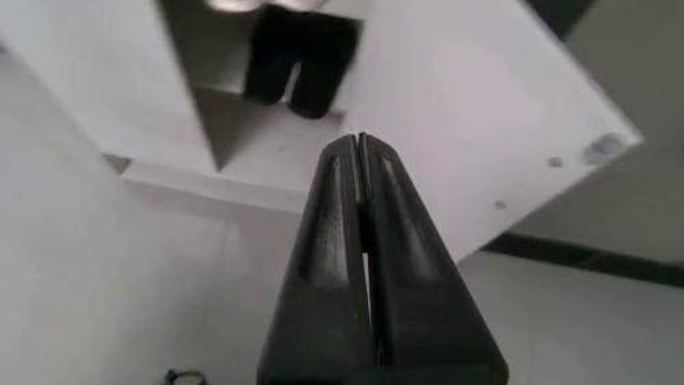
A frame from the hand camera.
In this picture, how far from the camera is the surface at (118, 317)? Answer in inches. ~41.0 in
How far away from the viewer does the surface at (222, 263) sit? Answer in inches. ~43.4 in
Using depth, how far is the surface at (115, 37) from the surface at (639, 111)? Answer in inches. ~25.6 in
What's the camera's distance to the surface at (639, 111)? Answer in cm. ~55.7 cm
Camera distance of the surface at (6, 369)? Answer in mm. ~990 mm
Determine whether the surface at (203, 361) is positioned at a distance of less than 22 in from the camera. no
